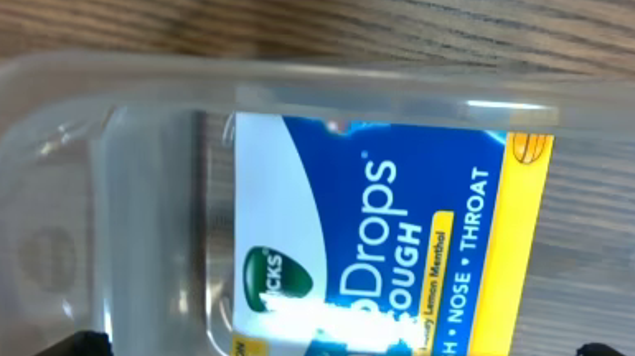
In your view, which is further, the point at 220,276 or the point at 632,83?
the point at 220,276

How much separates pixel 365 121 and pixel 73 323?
0.133 m

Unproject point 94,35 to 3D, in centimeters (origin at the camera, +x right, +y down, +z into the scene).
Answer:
(-6.6, -4.2, 16.1)

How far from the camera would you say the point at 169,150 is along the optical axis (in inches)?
6.59

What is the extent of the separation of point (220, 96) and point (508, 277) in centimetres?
9.7

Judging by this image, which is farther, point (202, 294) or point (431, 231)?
point (202, 294)

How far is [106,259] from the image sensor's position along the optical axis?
17.5 centimetres

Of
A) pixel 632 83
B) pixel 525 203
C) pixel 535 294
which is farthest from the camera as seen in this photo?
pixel 535 294

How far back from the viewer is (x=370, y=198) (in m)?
0.136

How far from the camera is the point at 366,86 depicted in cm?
16.0

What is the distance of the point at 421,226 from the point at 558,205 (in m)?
0.059

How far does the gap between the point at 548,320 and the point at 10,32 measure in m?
0.196

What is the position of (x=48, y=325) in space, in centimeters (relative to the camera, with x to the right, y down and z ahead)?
(-9.5, 5.2, 19.3)

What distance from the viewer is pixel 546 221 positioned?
0.171 meters

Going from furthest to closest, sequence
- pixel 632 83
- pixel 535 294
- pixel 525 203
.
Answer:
pixel 535 294, pixel 632 83, pixel 525 203

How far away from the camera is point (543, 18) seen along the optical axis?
0.152m

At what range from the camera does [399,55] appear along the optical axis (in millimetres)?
157

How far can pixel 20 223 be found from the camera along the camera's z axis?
0.594 ft

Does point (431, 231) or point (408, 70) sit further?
point (408, 70)

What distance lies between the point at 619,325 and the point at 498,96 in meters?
0.094

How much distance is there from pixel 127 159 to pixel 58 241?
4.3 cm

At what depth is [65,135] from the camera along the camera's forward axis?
17.0 cm

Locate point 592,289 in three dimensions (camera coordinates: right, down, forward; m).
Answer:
(0.094, 0.038, 0.178)
